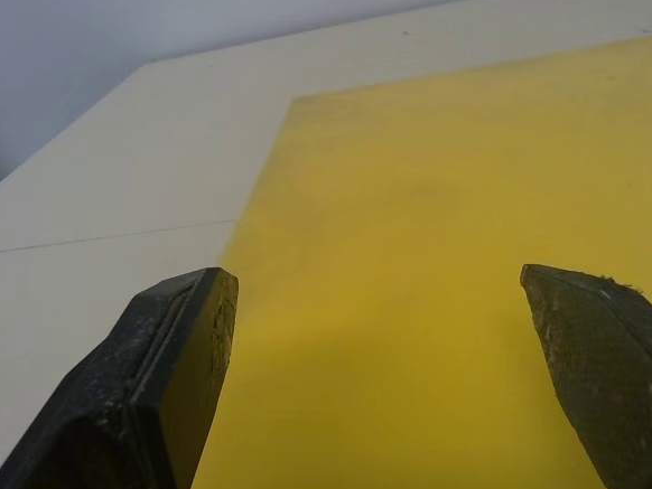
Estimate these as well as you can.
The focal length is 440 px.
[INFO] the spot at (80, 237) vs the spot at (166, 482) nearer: the spot at (166, 482)
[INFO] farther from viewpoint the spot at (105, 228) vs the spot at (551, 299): the spot at (105, 228)
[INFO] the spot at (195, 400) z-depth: 7 cm
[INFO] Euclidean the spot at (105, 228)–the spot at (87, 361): 21 cm
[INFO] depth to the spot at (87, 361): 6 cm
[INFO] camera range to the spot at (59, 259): 24 cm
